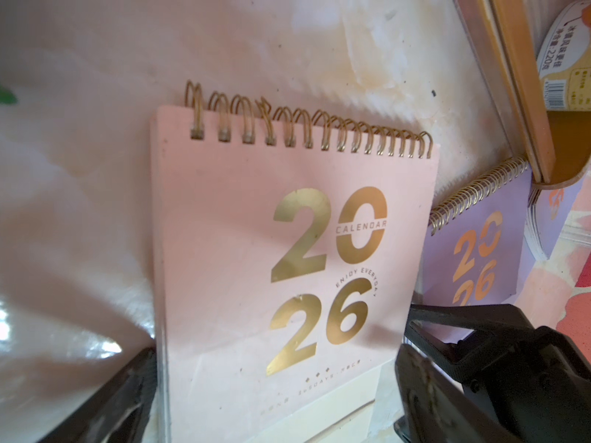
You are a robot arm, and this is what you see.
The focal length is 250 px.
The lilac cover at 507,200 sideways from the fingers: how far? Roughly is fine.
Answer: Estimate: 19 centimeters to the right.
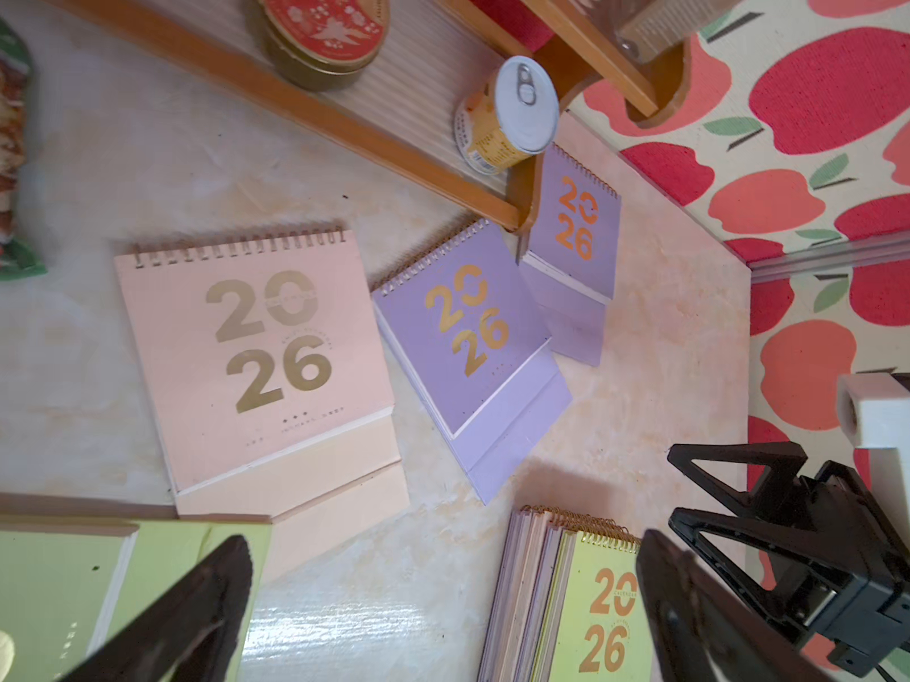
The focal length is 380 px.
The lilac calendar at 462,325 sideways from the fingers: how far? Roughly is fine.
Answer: Estimate: 2 centimeters to the right.
